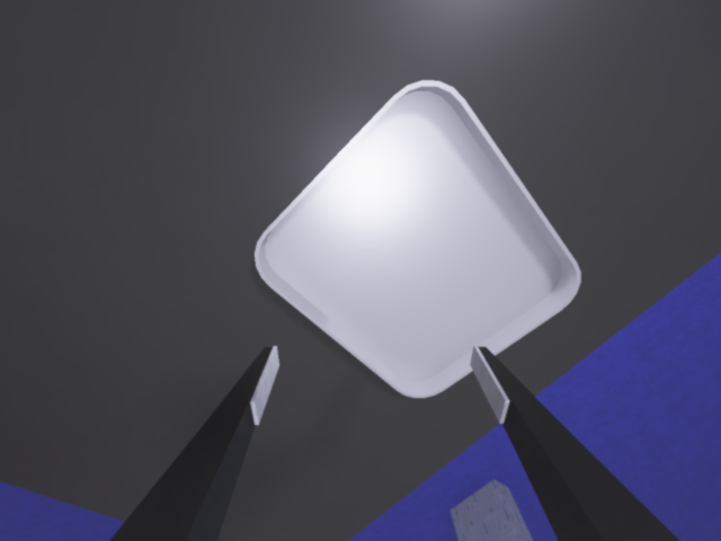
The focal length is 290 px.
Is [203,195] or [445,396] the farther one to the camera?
[445,396]

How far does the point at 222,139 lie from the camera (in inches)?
9.38

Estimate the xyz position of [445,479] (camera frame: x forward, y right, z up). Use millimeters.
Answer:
(1732, 504, -1238)

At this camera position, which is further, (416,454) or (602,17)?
(416,454)

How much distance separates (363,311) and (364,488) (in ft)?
0.98

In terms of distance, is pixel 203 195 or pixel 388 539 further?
pixel 388 539

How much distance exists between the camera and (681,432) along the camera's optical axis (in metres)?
1.64

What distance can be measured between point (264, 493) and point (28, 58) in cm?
52.8

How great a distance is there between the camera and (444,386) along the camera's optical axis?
32.2 centimetres

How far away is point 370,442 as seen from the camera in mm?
386

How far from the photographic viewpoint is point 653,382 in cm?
148.5

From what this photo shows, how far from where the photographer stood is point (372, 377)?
0.34 metres

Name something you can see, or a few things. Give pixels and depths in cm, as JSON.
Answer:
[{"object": "tray", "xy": [419, 246], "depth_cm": 27.8}]

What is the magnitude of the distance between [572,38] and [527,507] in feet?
8.34

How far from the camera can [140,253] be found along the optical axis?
273 mm

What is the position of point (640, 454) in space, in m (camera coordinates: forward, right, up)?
(1.708, 1.636, -1.076)

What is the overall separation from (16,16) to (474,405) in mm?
541

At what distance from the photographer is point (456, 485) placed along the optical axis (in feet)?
5.77
